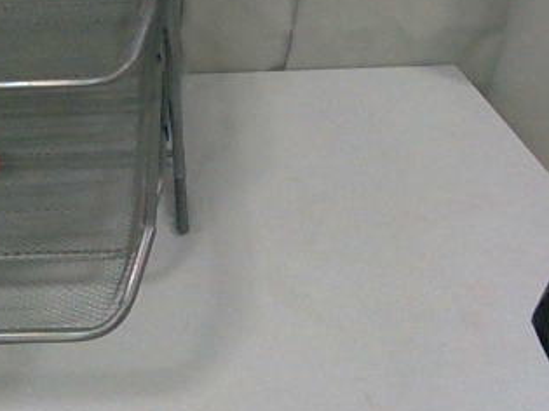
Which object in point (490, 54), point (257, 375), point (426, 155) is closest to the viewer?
point (257, 375)

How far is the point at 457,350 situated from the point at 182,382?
171 millimetres

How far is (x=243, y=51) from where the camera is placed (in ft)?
2.412

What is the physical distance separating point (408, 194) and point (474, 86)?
26.2 cm

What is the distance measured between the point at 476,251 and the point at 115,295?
305 millimetres

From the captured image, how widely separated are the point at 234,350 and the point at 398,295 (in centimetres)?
12.3

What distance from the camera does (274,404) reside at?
1.354 ft

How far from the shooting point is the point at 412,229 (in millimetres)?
554

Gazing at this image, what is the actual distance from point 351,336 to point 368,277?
6.0 cm

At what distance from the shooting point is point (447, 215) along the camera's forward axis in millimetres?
571

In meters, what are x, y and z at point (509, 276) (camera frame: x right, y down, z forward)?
(0.161, 0.048, 0.517)

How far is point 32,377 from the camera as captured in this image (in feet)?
1.351

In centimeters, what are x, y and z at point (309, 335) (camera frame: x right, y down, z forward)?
(2.0, 8.1, 45.8)

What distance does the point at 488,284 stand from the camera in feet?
1.669

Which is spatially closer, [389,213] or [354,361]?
[354,361]

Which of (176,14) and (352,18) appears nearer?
(176,14)

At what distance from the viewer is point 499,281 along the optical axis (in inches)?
20.20

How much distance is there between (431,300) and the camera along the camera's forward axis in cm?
49.1

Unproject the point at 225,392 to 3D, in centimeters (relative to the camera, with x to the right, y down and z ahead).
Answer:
(-3.0, 10.8, 41.6)

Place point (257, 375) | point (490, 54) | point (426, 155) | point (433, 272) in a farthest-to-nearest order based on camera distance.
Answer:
point (490, 54) > point (426, 155) > point (433, 272) > point (257, 375)

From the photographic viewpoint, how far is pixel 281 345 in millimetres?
449

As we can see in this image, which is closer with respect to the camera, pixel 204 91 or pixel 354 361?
pixel 354 361

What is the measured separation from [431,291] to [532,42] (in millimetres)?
341
